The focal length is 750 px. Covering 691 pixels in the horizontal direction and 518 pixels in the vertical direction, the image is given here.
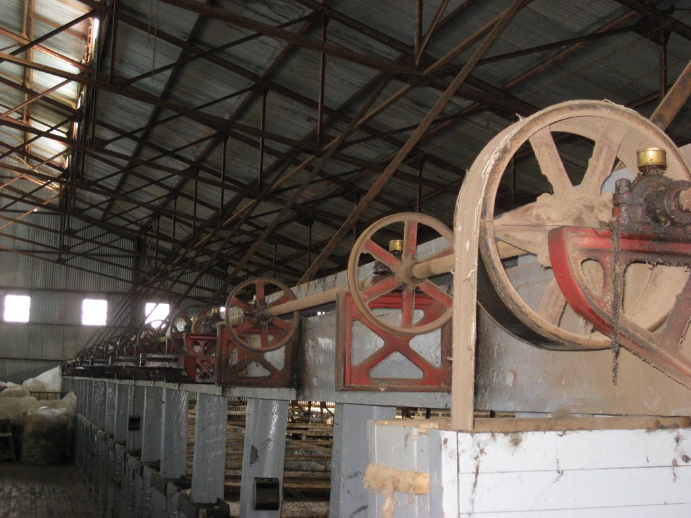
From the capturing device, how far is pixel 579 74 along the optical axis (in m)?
9.66

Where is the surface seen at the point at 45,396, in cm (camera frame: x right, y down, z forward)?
(-1105, 506, 2755)

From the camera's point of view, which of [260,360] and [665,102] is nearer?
[665,102]

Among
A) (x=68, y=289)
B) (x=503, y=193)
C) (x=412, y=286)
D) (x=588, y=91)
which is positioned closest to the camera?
(x=412, y=286)

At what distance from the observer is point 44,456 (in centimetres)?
2183

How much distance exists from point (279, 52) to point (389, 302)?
8.20 m

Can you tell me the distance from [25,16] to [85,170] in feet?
30.0

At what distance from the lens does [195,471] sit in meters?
9.20

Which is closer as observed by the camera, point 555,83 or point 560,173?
point 560,173

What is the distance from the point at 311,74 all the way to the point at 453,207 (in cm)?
487

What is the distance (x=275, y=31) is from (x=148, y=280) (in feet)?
55.8

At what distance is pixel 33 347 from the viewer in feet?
98.5

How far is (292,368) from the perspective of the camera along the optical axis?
23.2 ft

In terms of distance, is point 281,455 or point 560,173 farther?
point 281,455

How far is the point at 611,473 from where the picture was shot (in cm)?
173

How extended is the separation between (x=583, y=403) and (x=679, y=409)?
1.68 feet

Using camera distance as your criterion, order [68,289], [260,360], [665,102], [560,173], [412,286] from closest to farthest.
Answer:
[560,173]
[665,102]
[412,286]
[260,360]
[68,289]

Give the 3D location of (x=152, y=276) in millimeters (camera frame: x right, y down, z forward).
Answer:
(-6211, 574, 24016)

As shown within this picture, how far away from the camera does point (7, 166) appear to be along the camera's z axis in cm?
2180

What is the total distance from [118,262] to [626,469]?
30.9 metres

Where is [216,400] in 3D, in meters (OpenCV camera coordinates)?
(-1.65, 1.82, 9.58)

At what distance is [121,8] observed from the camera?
12289mm

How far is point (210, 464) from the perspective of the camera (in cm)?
920
